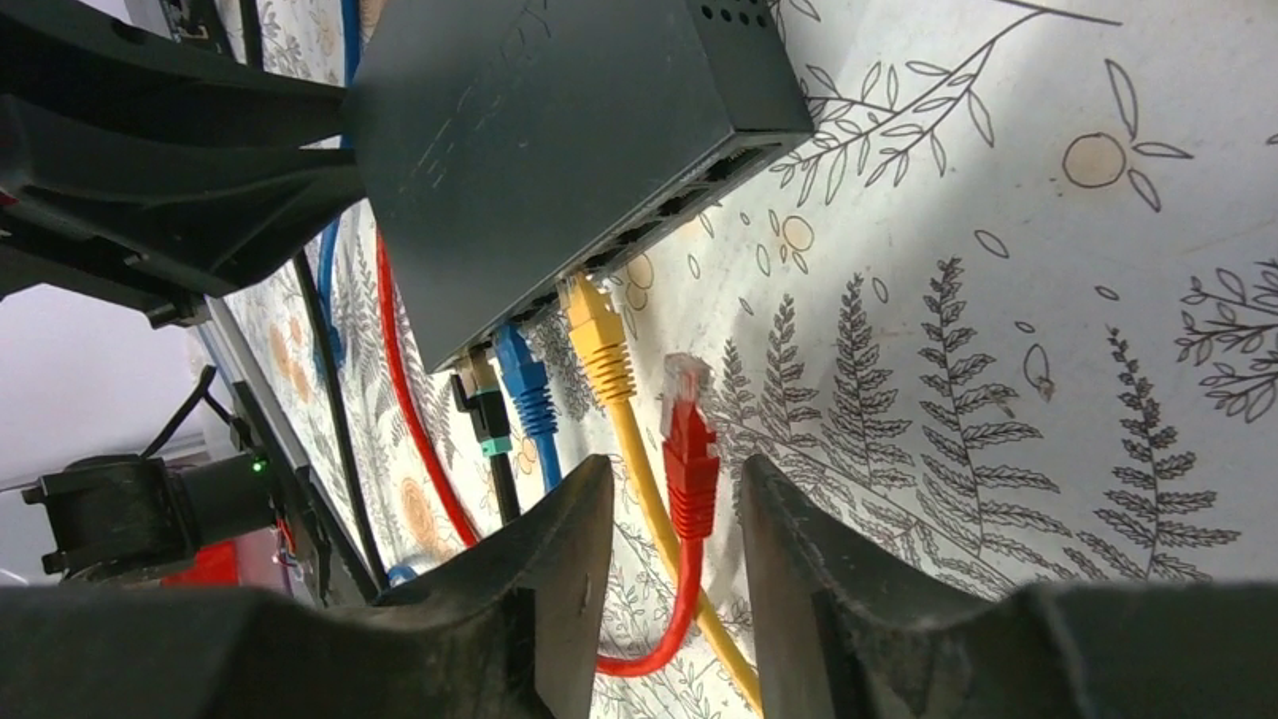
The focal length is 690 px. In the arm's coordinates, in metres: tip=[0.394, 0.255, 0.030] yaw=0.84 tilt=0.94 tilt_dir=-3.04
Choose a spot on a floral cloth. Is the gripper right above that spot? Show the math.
Floral cloth: at (1016, 288)
Where the gripper would land: (753, 436)
Offset right in the image ~ 0.057 m
Offset up in the image ~ 0.043 m
Image right, in the arm's axes = (cos(yaw), sin(yaw)) = (cos(0.84), sin(0.84)) = (0.667, 0.745)
Image up, in the arm's axes = (-sin(yaw), cos(yaw)) = (-0.745, 0.667)
Move = offset right * image right + offset up * image up = 0.057 * (0.667, 0.745) + 0.043 * (-0.745, 0.667) = (0.006, 0.071) m
Goal = tip + move = (0.394, 0.255) + (0.006, 0.071) = (0.400, 0.326) m
Distance to move = sqrt(0.006**2 + 0.071**2) = 0.071 m
Lined up (within 0.02 m)? 0.071 >= 0.02, so no
